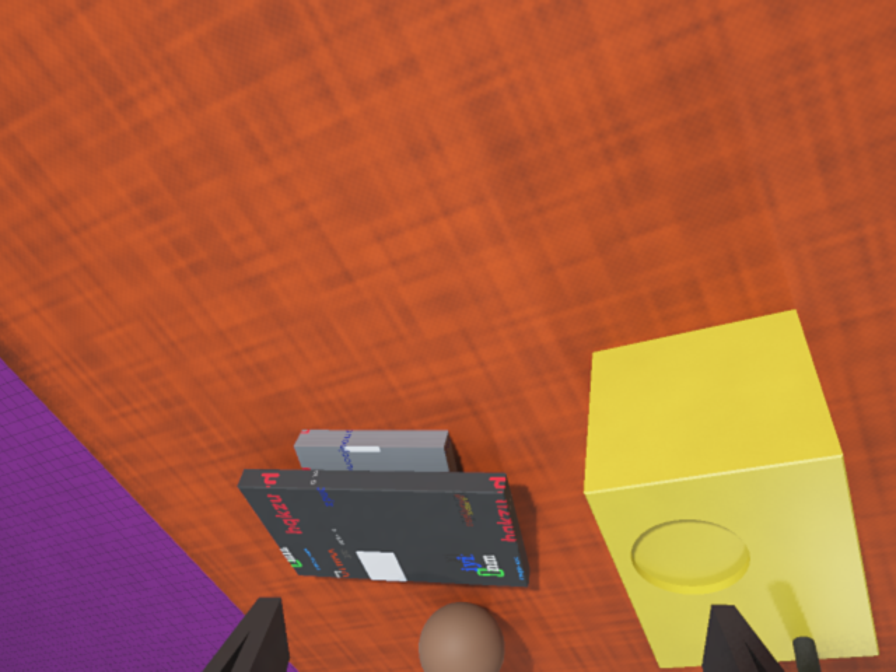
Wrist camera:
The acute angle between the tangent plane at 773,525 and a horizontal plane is 0 degrees.
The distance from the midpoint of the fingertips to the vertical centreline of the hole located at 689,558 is 10.5 centimetres.
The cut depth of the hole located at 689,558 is 0.3 centimetres.
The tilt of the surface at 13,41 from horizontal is 0 degrees.
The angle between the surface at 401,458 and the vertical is 90 degrees.
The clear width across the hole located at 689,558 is 3.6 centimetres.
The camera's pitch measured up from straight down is 37 degrees.
